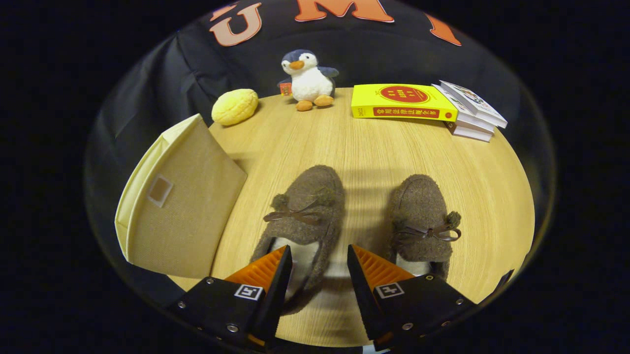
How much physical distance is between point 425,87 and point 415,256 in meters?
0.514

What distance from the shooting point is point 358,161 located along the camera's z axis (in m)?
0.287

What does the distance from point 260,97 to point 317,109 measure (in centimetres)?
49.1

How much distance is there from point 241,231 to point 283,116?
0.373m

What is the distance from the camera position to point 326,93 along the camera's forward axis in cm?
38.7

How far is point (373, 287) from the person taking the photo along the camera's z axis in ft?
0.229

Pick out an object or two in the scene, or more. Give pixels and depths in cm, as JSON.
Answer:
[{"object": "round wooden table", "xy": [354, 147], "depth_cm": 30.8}, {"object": "yellow book", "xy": [401, 102], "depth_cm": 29.7}, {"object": "yellow bun-shaped toy", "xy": [235, 106], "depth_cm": 39.5}, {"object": "plush penguin", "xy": [308, 78], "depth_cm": 35.3}, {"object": "beige fabric storage box", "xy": [182, 206], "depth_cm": 16.3}]

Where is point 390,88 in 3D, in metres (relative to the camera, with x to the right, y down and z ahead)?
(0.198, -0.307, 0.349)

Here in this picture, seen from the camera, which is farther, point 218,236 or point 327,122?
point 327,122

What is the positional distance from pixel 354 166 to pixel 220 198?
0.245 meters

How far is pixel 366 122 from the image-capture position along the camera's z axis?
351 mm

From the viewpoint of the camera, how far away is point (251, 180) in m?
0.306

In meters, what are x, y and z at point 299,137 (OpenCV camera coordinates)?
(-0.046, -0.122, 0.357)

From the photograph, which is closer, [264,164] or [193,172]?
[193,172]

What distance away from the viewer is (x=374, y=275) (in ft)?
0.276

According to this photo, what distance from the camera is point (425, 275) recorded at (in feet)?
0.212

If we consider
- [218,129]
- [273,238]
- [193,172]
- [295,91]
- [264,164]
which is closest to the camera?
[273,238]

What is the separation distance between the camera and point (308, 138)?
0.350 m
